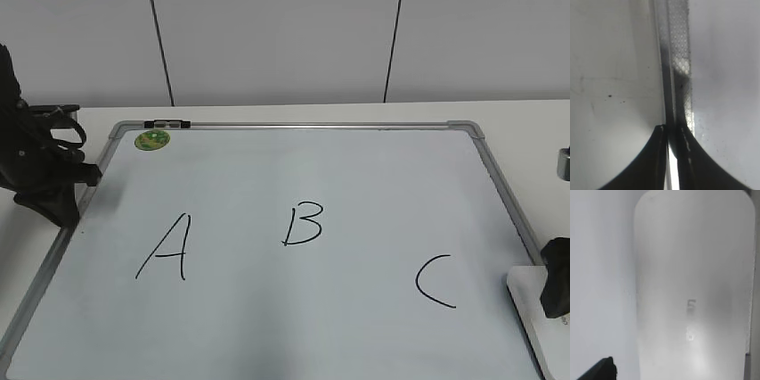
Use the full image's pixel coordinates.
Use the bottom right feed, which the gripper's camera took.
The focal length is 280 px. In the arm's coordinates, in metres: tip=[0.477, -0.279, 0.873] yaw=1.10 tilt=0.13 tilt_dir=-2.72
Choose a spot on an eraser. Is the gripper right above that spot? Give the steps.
Eraser: pixel (692, 304)
Going straight down, the gripper lands at: (692, 339)
Gap right in the picture: about -0.001 m
Gap up in the picture: about 0.021 m
Picture right, in the arm's axes = (cos(yaw), sin(yaw)) = (cos(1.10), sin(1.10)) = (0.454, 0.891)
Picture up, in the arm's axes = (-sin(yaw), cos(yaw)) = (-0.891, 0.454)
Move = gap right * picture right + gap up * picture up = -0.001 * (0.454, 0.891) + 0.021 * (-0.891, 0.454) = (-0.019, 0.009) m
Goal = tip + move = (0.477, -0.279) + (-0.019, 0.009) = (0.458, -0.270) m
Length of the move = sqrt((-0.019)^2 + 0.009^2) = 0.021 m
Lined up (within 0.02 m)? 0.021 >= 0.02, so no
